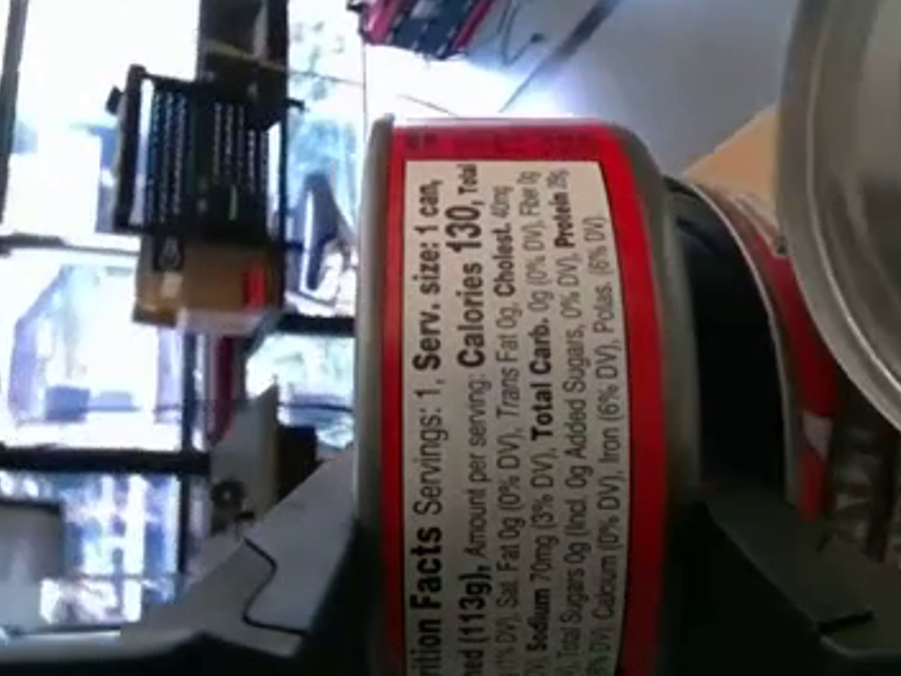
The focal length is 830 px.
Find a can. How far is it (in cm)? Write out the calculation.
Position in the image: (526, 413)
Endpoints: (362, 427), (694, 427)
Apparent size = 694 - 362 = 332 px
Actual size ≈ 3.3 cm
Depth = focal length * actual size / apparent size = 830 * 3.3 / 332 = 8.2 cm
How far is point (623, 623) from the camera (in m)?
0.083
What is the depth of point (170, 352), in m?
3.353
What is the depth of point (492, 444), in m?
0.080
